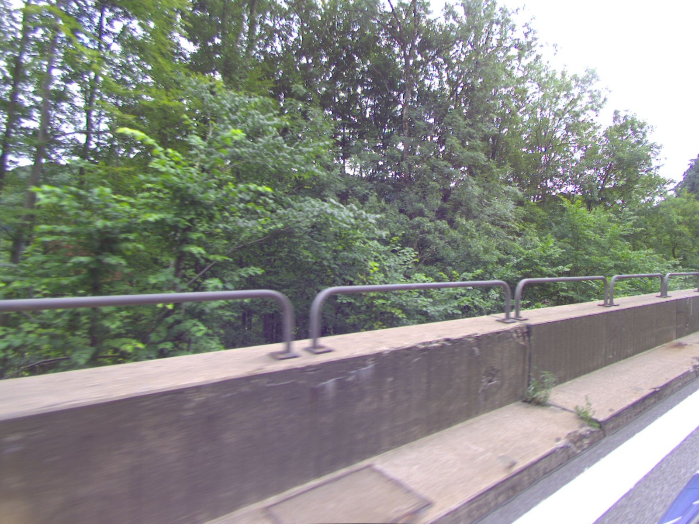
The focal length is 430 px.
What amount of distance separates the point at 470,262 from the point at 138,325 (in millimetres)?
9139

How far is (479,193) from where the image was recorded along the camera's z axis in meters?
19.2

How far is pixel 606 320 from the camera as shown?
17.4ft

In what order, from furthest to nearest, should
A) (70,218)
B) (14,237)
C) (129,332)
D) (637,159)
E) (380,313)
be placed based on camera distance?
(637,159) → (14,237) → (380,313) → (129,332) → (70,218)

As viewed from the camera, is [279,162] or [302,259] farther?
[302,259]

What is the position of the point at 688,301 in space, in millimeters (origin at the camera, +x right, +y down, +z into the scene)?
(6088, 689, 7604)

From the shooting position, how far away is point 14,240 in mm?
11128

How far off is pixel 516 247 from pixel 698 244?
95.2ft

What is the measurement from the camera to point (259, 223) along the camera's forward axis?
8870mm

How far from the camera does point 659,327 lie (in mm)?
6513

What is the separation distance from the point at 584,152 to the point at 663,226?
1089 centimetres

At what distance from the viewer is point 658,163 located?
29489mm

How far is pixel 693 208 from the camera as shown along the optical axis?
35.3m

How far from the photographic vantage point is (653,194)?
34.6 m

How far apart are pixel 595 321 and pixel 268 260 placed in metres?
8.60

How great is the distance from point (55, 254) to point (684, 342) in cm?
963

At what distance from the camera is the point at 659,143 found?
1059 inches

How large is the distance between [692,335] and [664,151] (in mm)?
25275

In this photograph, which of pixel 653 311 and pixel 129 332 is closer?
pixel 653 311

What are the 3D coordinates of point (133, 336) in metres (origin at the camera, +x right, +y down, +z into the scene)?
(-3.58, 1.18, 7.31)

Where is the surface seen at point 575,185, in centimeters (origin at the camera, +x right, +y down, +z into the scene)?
(1654, -538, 3123)

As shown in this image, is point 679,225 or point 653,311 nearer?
point 653,311

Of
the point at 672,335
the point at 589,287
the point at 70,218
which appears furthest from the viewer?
the point at 589,287
